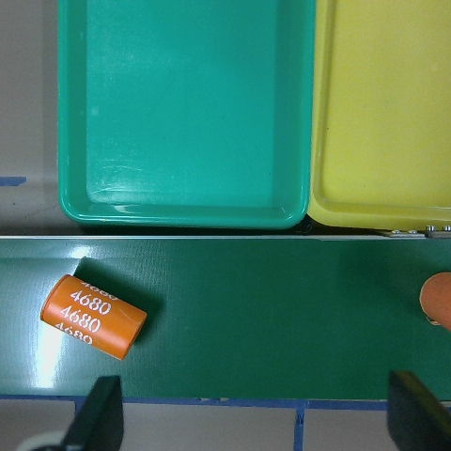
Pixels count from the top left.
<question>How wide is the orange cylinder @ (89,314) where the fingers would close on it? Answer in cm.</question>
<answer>about 4 centimeters</answer>
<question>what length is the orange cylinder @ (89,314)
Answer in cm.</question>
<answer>about 8 centimeters</answer>
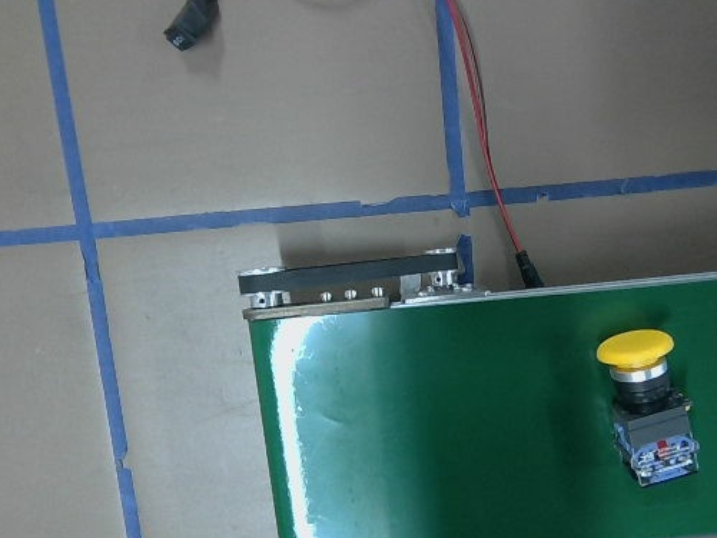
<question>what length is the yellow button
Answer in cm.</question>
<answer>about 4 centimeters</answer>
